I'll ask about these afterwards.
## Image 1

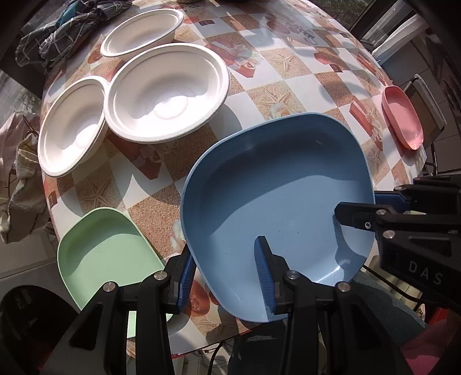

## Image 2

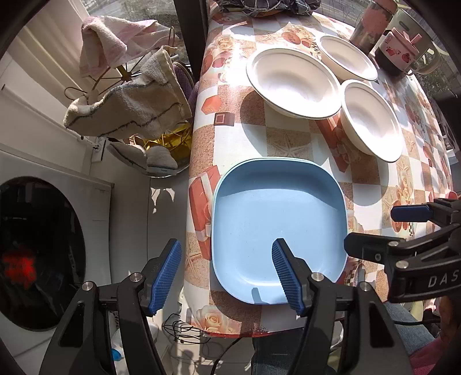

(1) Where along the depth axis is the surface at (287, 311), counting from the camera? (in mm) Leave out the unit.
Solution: 173
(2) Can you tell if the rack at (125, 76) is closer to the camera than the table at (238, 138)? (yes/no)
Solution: no
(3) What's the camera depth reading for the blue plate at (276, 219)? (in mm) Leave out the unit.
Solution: 176
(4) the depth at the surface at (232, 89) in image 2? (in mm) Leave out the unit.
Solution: 208
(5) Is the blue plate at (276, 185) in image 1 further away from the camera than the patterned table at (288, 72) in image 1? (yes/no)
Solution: no
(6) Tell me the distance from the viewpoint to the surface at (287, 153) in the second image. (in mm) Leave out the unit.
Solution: 201
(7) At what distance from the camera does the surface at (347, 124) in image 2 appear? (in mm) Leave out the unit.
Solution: 168
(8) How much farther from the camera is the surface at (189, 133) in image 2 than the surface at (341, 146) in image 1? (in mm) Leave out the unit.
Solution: 545
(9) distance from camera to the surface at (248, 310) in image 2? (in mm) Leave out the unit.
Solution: 174
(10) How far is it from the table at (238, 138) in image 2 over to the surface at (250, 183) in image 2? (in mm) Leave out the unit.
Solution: 58
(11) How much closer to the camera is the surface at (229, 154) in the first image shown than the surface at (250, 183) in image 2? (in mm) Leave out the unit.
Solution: 69
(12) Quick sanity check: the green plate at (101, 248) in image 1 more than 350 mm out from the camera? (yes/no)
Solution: no
